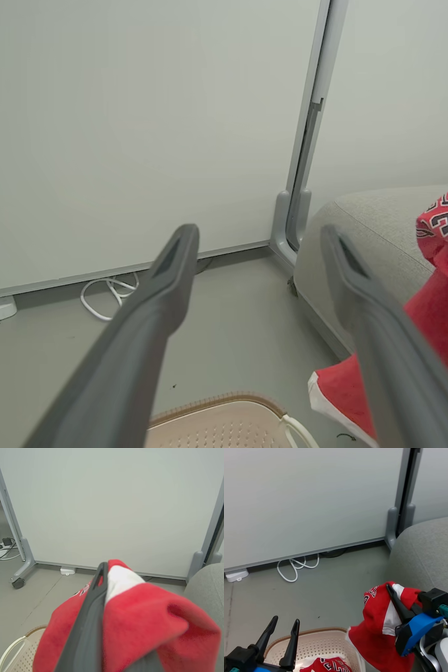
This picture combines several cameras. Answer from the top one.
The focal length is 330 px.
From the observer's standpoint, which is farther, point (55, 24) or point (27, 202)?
point (27, 202)

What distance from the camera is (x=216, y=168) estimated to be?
2.558ft

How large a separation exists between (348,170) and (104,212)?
2.267ft

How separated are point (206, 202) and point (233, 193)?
2.93 inches

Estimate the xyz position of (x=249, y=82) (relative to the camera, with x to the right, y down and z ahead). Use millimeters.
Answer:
(56, -316, 706)

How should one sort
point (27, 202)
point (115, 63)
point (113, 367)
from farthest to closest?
point (27, 202)
point (115, 63)
point (113, 367)

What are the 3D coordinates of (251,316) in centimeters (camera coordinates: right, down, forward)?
(6.8, 22.6, 79.7)

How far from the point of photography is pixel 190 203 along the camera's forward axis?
80.0 centimetres

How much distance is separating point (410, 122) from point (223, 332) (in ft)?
2.78

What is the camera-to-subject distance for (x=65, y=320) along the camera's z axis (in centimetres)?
76.5

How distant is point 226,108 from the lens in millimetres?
717

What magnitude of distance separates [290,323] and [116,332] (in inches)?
30.10

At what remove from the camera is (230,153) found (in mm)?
772

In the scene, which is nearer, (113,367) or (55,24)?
(113,367)

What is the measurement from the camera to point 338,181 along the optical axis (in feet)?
3.14

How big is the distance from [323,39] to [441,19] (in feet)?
1.30

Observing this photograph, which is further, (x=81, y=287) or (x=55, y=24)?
(x=81, y=287)

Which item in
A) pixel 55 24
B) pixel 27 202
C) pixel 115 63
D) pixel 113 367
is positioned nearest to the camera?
pixel 113 367

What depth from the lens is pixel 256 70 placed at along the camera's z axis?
0.70m

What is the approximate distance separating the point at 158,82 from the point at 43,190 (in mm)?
305

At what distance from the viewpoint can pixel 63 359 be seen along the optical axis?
0.68 meters

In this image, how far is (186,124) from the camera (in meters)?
0.70

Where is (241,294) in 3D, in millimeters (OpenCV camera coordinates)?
(49, 186, 862)
